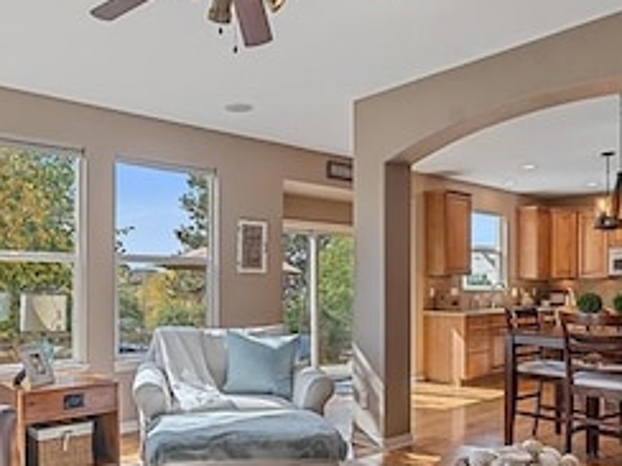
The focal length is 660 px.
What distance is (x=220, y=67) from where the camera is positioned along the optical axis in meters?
4.25

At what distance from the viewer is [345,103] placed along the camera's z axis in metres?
5.08

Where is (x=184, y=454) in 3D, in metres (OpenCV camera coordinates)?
(-0.64, 1.11, 3.19)

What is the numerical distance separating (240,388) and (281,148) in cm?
288

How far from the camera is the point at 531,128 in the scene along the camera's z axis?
19.0 ft

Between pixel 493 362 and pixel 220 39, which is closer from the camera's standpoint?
pixel 220 39

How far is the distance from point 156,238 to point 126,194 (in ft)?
1.45

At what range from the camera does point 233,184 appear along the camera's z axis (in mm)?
5934

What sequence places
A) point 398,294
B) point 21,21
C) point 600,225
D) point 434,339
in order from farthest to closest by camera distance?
1. point 434,339
2. point 600,225
3. point 398,294
4. point 21,21

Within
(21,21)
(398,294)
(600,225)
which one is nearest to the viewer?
(21,21)

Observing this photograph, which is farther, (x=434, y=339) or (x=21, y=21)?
(x=434, y=339)

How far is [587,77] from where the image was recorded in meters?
3.62

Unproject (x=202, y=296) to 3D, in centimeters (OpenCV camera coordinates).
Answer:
(-97, 57, 571)

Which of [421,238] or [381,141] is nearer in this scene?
[381,141]

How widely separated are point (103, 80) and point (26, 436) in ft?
7.69

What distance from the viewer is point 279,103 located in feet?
16.6

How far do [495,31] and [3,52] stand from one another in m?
2.81

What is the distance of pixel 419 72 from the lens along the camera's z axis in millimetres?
4438

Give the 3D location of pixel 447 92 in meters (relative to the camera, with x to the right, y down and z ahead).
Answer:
(0.84, -0.88, 4.39)

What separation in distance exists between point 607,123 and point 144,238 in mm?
3871

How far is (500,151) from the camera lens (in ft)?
22.1

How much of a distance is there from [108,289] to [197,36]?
2158 millimetres

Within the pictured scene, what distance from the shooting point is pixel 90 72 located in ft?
14.0
